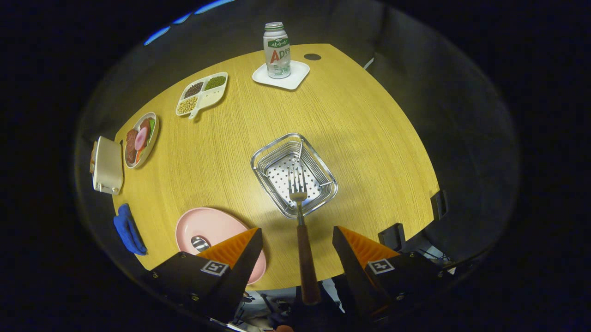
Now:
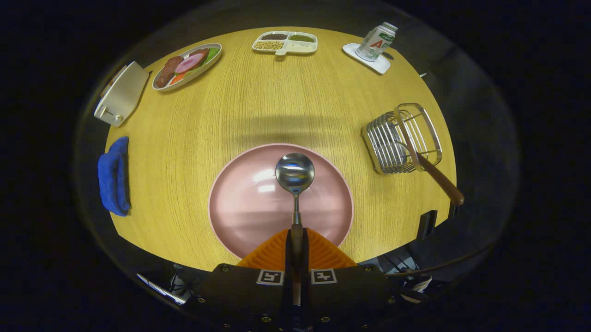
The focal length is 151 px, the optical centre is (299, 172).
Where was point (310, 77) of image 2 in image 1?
[219, 132]
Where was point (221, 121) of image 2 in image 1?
[172, 191]
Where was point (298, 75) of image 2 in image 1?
[210, 133]
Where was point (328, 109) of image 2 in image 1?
[236, 161]
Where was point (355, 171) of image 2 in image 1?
[271, 214]
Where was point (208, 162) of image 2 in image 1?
[175, 221]
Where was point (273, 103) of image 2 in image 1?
[197, 170]
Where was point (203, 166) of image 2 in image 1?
[174, 225]
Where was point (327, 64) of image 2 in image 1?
[234, 108]
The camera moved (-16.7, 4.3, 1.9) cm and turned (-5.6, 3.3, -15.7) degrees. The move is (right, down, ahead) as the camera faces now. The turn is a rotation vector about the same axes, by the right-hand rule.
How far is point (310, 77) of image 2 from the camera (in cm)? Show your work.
Match in image 1: (219, 132)
Lens distortion: too large to triangulate
Depth: about 23.5 cm
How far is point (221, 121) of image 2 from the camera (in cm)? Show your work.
Match in image 1: (172, 191)
Lens distortion: too large to triangulate
Depth: about 21.3 cm
